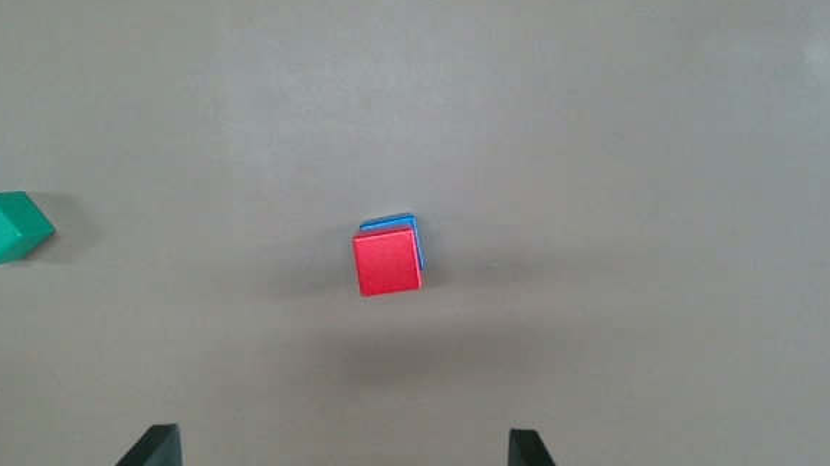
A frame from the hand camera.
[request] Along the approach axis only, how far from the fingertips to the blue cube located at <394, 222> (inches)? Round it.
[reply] 13 inches
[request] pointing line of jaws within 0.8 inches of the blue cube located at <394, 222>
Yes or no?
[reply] no
